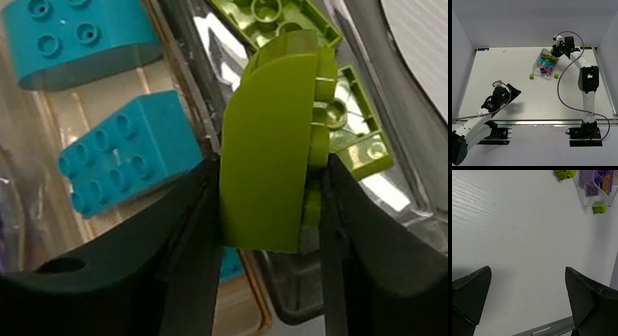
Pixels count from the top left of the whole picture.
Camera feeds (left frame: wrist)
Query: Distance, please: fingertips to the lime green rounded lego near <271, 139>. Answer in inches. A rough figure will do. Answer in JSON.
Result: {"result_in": 1}
